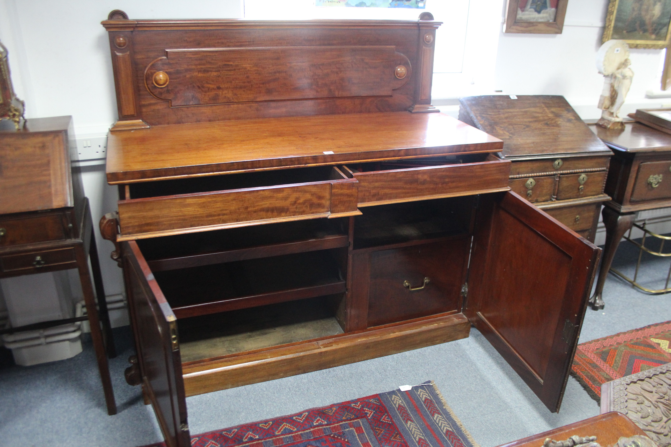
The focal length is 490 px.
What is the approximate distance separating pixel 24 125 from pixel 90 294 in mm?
710

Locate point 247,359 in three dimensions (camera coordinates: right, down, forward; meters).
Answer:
(-0.37, 0.57, 2.07)

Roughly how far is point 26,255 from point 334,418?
124 cm

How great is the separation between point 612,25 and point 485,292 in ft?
6.16

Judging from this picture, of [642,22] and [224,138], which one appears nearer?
[224,138]

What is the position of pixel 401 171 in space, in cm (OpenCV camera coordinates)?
(24, -19, 181)

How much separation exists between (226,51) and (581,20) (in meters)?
2.08

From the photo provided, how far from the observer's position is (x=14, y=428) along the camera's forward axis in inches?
73.6

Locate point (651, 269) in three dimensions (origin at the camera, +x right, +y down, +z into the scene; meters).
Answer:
(2.00, 0.29, 3.12)

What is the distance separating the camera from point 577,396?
2104mm

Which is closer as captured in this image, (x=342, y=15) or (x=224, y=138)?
(x=224, y=138)

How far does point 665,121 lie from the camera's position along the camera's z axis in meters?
2.72

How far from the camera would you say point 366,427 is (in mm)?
1895

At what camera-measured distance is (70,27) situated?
80.2 inches

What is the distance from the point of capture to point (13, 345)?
7.04ft

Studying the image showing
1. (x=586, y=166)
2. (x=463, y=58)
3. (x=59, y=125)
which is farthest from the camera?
(x=463, y=58)

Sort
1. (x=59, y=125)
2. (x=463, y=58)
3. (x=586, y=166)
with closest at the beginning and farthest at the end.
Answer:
(x=59, y=125) → (x=586, y=166) → (x=463, y=58)

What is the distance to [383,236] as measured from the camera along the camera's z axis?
2.19 meters

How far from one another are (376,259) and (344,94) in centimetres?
80

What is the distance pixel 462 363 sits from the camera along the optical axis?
2.26m

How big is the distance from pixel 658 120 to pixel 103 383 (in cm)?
306

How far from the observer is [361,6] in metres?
2.59
